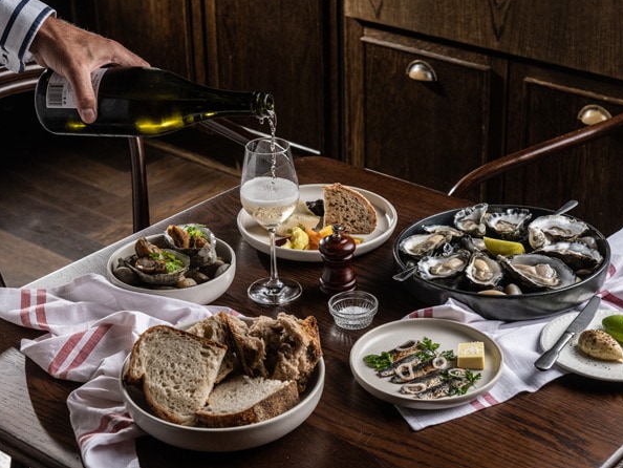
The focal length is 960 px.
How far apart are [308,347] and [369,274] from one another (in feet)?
1.22

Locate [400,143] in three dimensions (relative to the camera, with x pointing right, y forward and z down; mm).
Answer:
(295, 3208, -302)

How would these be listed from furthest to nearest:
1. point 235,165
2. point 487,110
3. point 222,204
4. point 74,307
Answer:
1. point 235,165
2. point 487,110
3. point 222,204
4. point 74,307

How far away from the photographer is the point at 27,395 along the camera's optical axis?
133cm

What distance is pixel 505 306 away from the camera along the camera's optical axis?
144cm

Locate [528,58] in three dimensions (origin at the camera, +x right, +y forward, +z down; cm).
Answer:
(62, 277, -50)

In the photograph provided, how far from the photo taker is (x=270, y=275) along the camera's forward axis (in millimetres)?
1621

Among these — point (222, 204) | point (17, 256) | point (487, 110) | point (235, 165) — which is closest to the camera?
point (222, 204)

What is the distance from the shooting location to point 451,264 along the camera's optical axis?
1.55 m

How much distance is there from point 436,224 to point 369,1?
60.9 inches

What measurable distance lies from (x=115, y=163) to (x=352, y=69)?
4.72ft

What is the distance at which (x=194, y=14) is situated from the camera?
3.81 metres

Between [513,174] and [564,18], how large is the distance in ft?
1.65

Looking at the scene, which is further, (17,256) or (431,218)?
(17,256)

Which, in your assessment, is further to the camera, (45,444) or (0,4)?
(0,4)

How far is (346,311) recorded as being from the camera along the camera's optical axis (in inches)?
58.6

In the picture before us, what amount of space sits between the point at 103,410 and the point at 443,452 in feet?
1.43

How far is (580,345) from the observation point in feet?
4.46

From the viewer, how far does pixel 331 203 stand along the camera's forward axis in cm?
177

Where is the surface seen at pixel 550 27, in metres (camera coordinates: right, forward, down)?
(0.66, 2.68, -0.57)

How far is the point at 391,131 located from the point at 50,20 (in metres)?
1.69

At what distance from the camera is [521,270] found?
1512 mm

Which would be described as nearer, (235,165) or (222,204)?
(222,204)
